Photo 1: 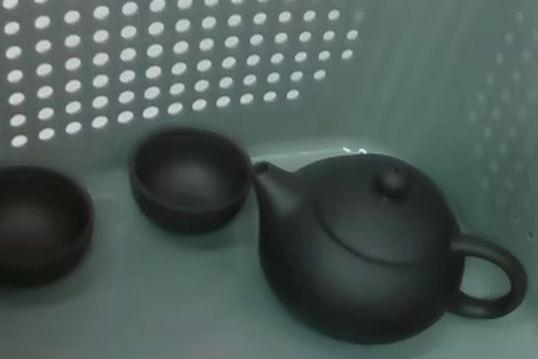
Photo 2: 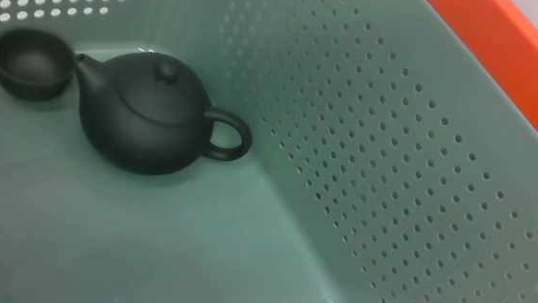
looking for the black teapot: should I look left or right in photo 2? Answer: Left
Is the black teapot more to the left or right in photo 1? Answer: Right
